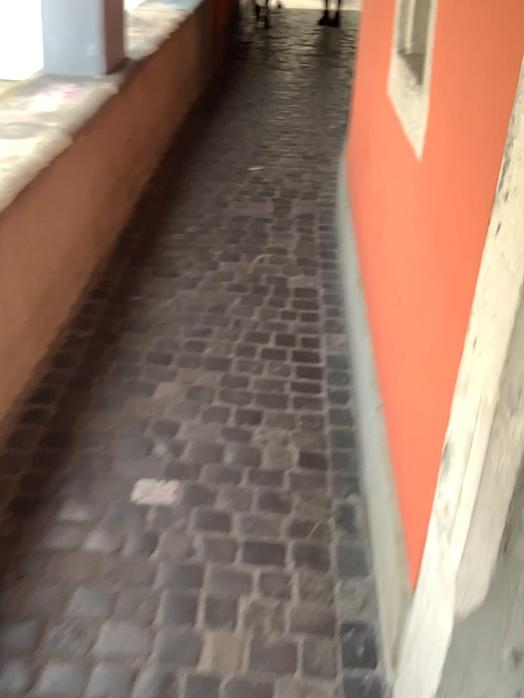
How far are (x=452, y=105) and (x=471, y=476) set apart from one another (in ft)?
2.27

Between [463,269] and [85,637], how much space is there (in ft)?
3.54

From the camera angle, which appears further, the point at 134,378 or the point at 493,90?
the point at 134,378

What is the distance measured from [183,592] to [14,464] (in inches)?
25.7

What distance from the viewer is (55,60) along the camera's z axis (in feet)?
11.2

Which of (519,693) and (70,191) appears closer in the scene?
(519,693)

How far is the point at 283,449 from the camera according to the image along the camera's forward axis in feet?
7.43

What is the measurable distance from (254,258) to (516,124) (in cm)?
242

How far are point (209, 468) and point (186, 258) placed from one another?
1394 mm

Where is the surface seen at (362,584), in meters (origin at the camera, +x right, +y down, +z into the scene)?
(0.23, 0.53, 1.82)

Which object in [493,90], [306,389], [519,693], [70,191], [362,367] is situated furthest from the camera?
[70,191]

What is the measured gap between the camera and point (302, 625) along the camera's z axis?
1.73 meters

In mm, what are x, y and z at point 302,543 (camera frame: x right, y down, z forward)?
(99, 475, 1954)

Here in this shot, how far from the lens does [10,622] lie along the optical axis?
1696mm

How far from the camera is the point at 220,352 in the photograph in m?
2.70

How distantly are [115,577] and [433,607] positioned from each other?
2.65 feet

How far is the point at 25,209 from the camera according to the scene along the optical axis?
232cm

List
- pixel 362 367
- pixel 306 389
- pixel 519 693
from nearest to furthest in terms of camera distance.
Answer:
pixel 519 693
pixel 362 367
pixel 306 389

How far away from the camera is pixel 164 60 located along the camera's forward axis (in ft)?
15.1

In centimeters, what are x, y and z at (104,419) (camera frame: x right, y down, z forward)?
(-46, 21, 235)

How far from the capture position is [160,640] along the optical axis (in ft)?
5.50

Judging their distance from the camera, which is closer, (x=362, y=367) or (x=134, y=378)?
(x=362, y=367)

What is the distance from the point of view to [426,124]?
5.45 ft
